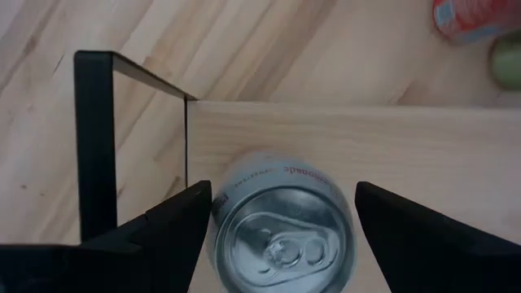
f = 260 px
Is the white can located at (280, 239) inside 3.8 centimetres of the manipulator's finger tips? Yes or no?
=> Yes.
